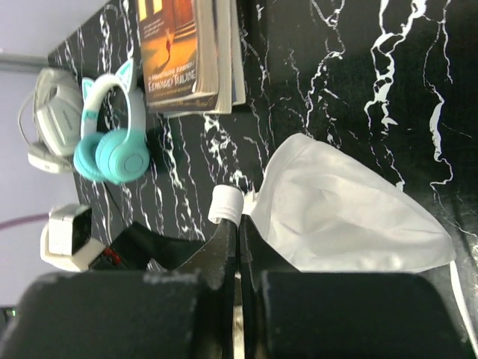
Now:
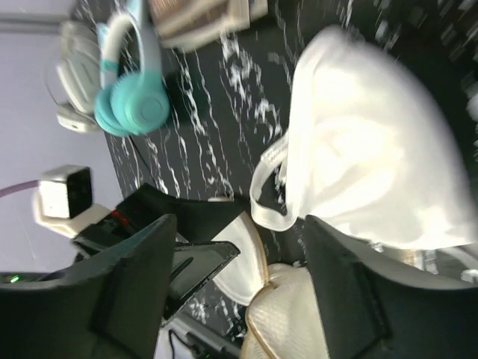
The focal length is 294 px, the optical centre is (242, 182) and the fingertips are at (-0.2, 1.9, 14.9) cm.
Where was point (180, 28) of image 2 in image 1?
[170, 105]
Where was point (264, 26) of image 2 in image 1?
[241, 111]
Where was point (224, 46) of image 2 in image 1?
[206, 122]
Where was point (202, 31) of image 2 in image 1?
[189, 109]
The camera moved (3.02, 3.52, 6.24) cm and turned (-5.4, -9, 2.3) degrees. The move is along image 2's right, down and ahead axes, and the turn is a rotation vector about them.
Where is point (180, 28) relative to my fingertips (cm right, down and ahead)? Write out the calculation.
In image 1: (170, 105)
Lens distortion: small
Without the rotation = (170, 105) rotated by (5.4, 9, -2.3) degrees = (213, 79)
Shift in y = 79 - 28 = 51 px
Pixels from centre = 79 - 182 = -103 px
Depth = (focal length · move down - pixels from centre · move ahead) / shift = (294 · 3.52 - (-103) · 6.24) / 51 = (1034.88 - (-642.72)) / 51 = 1677.6 / 51 = 32.9 cm
Right of the camera ≈ -6.9 cm
Down from the camera ≈ -17.4 cm
From the fingertips = (right, down, depth) - fingertips = (-6.9, -17.4, 32.9) - (-0.2, 1.9, 14.9) = (-6.7, -19.3, 18.0) cm
Would the fingertips close on that exact spot? no
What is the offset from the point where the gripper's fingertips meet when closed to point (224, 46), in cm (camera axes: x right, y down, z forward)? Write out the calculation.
In image 1: (206, 122)
Lens distortion: small
Without the rotation = (206, 122) rotated by (5.4, 9, -2.3) degrees = (249, 94)
Shift in y = 94 - 46 = 48 px
Pixels from centre = 94 - 182 = -88 px
Depth = (focal length · move down - pixels from centre · move ahead) / shift = (294 · 3.52 - (-88) · 6.24) / 48 = (1034.88 - (-549.12)) / 48 = 1584 / 48 = 33.0 cm
Right of the camera = (x - centre x) · depth / focal length = (224 - 242) · 33.0 / 294 = -2.0 cm
Down from the camera = (y - centre y) · depth / focal length = (46 - 182) · 33.0 / 294 = -15.3 cm
From the fingertips = (right, down, depth) - fingertips = (-2.0, -15.3, 33.0) - (-0.2, 1.9, 14.9) = (-1.8, -17.2, 18.1) cm
Would the fingertips close on that exact spot? no
